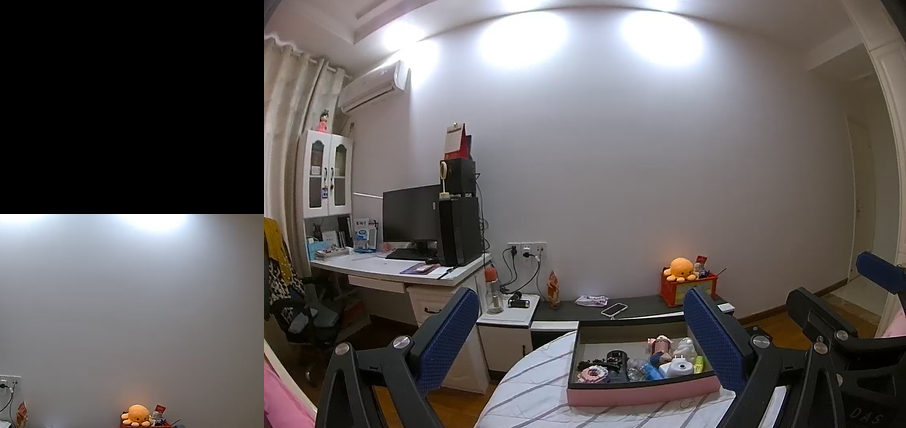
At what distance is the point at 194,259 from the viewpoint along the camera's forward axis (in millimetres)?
1762

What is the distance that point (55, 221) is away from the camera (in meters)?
1.511

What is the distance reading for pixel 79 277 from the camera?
4.947 ft

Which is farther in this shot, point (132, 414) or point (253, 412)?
point (253, 412)

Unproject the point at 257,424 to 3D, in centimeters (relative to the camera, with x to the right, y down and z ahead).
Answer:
(134.8, 92.1, 181.1)

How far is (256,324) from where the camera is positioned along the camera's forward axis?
1.879m

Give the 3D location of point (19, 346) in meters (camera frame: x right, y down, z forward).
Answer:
(-0.758, 0.163, 1.357)

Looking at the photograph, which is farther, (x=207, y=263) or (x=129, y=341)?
(x=207, y=263)

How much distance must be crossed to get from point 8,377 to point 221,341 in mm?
1669

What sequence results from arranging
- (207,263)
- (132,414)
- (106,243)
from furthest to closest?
(207,263)
(106,243)
(132,414)

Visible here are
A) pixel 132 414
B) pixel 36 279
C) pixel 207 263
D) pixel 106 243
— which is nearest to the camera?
pixel 132 414

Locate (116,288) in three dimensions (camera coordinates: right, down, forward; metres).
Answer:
(-0.101, -0.227, 1.564)

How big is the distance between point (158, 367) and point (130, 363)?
0.218m

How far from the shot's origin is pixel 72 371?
143.2 cm

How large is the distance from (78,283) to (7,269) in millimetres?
532

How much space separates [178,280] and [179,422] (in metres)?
1.086

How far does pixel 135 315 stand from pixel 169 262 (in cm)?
51.9

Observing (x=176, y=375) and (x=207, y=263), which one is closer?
(x=176, y=375)

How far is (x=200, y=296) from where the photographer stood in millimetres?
1734

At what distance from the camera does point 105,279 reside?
1551 millimetres

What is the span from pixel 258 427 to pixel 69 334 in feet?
6.635

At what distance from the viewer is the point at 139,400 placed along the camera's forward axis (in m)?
1.532

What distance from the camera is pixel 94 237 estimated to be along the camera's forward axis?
156.9 centimetres
